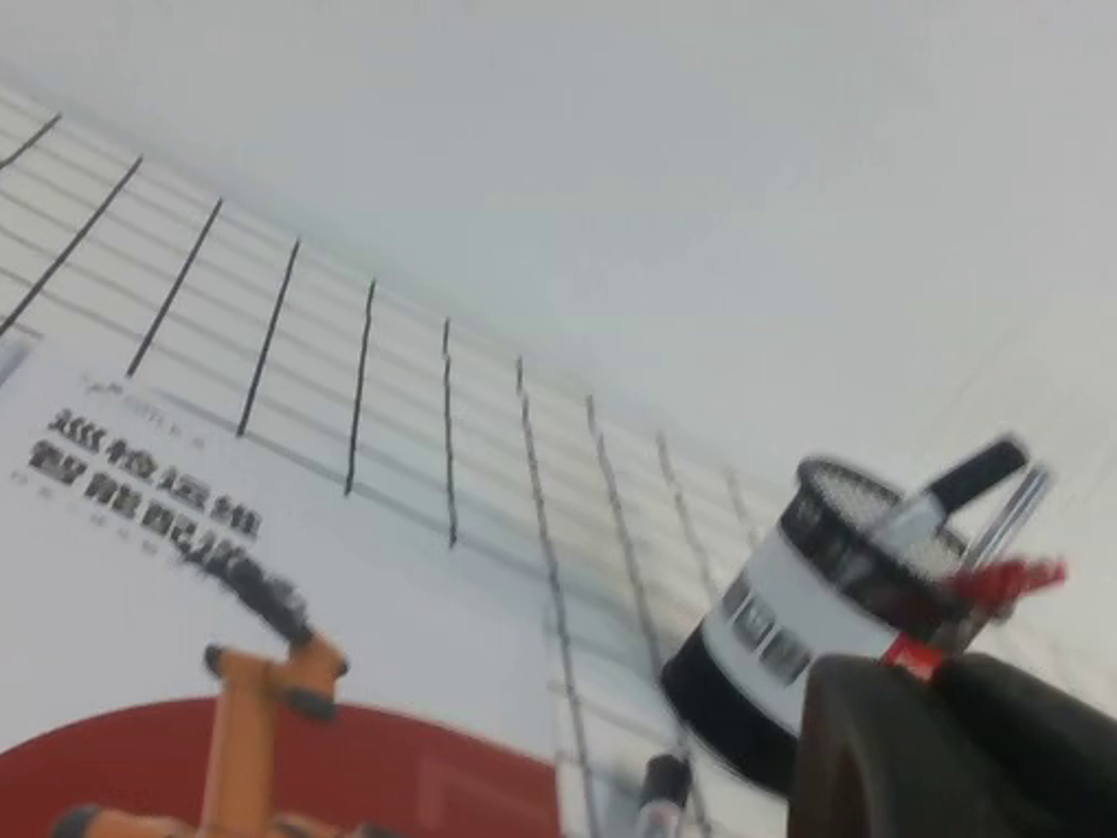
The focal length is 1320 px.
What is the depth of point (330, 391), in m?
0.601
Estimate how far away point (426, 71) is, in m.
0.718
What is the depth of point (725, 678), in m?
0.498
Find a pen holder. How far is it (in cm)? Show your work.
Location: (817, 589)
Opposite edges: (737, 770), (885, 552)
Size in pixels = √((885 - 737)² + (770 - 552)²) = 263 px
Real size ≈ 9.9 cm
Depth = focal length · real size / size in pixels = 1320 · 9.9 / 263 = 49.7 cm
